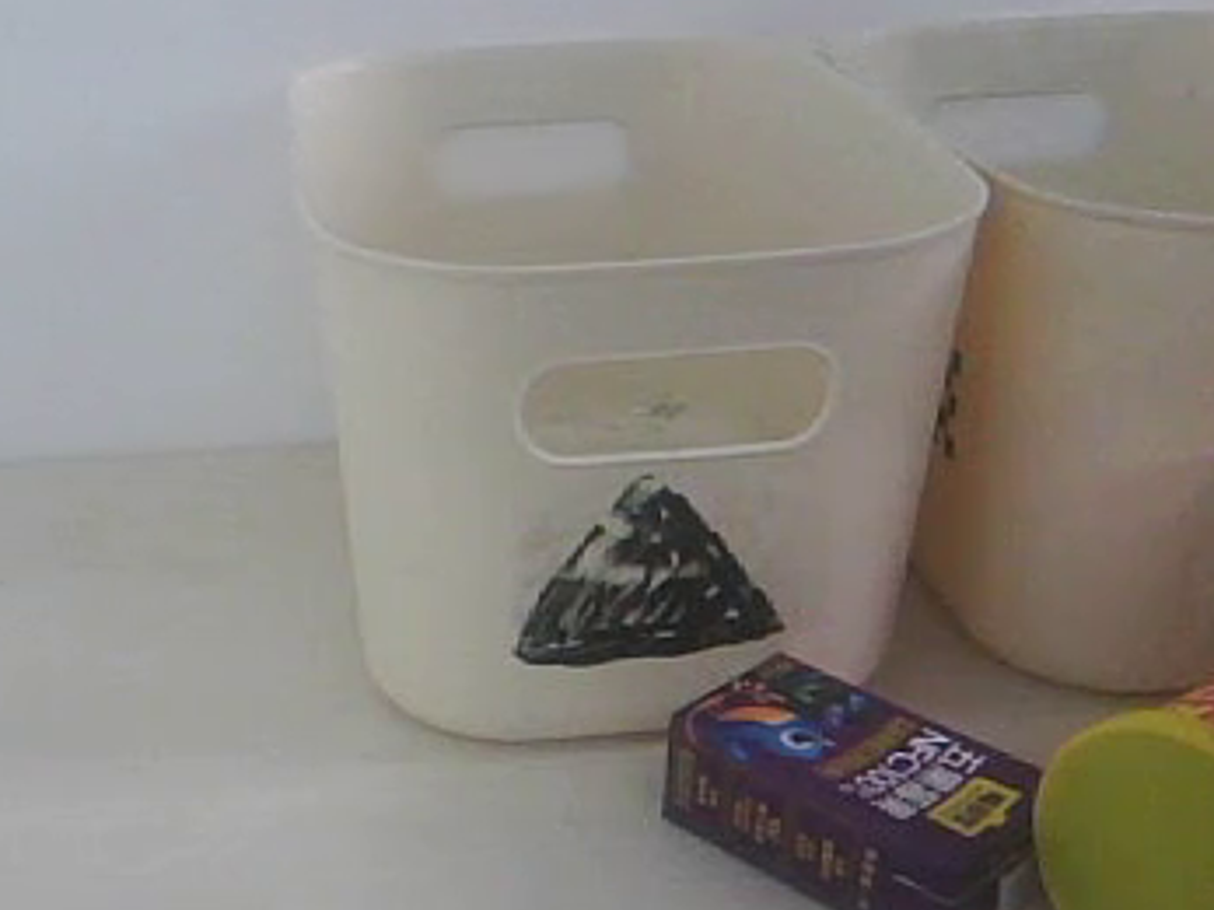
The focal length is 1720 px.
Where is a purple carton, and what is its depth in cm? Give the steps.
Pixel: (876, 810)
Endpoints: (680, 713), (1027, 886)
Apparent span = sqrt((1027 - 680)^2 + (886 - 713)^2) = 388 px
Physical span: about 9.3 cm
Distance = focal length * physical span / apparent span = 1720 * 9.3 / 388 = 41.2 cm
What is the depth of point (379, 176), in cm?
60.8
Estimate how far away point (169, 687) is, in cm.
51.8
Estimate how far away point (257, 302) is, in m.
0.648
